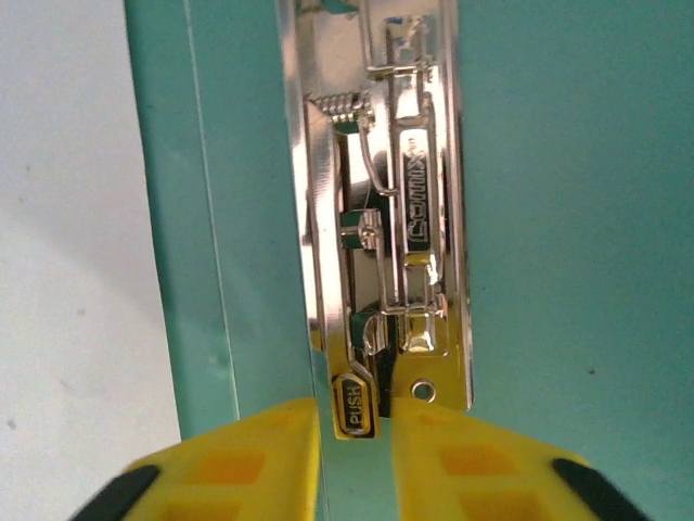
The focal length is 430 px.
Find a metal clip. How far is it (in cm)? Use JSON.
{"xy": [374, 97], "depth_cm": 8.6}
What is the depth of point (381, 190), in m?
0.087
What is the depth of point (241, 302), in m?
0.097
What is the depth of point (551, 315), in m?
0.091
